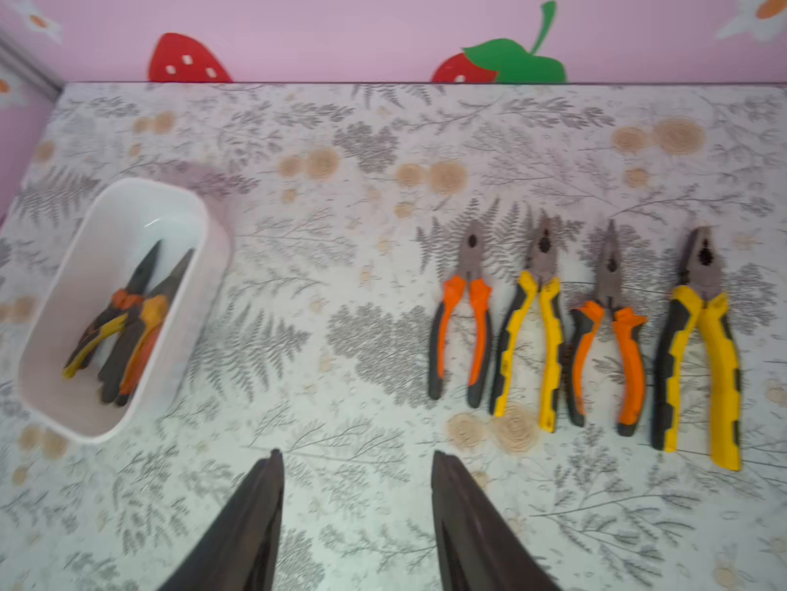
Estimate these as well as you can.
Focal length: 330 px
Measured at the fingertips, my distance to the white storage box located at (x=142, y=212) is 436 mm.
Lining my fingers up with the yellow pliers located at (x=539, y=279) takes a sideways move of 166 mm to the right.
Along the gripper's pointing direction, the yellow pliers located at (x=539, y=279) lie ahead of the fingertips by 211 mm.
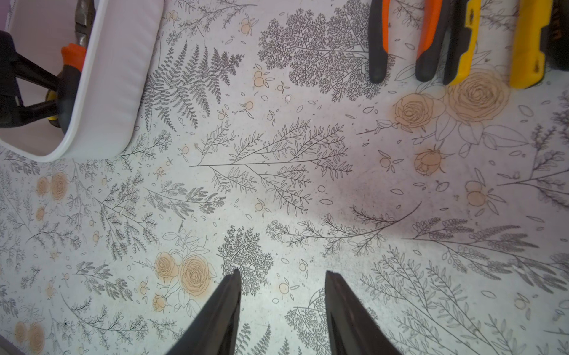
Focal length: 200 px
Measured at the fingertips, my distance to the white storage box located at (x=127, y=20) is 273 mm.
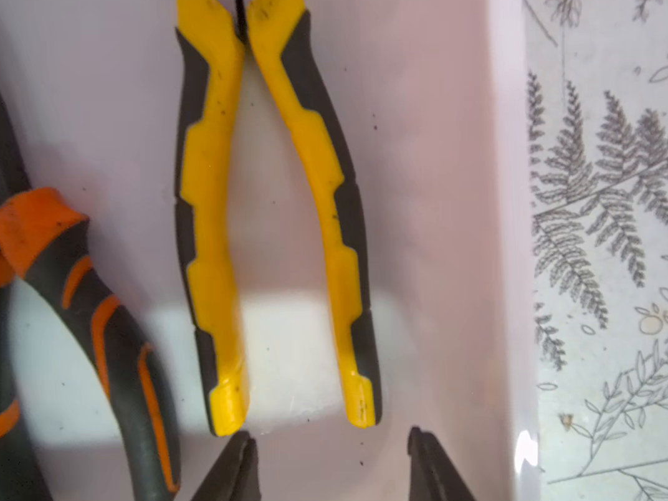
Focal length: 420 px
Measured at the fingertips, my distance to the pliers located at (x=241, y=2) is 101 mm.
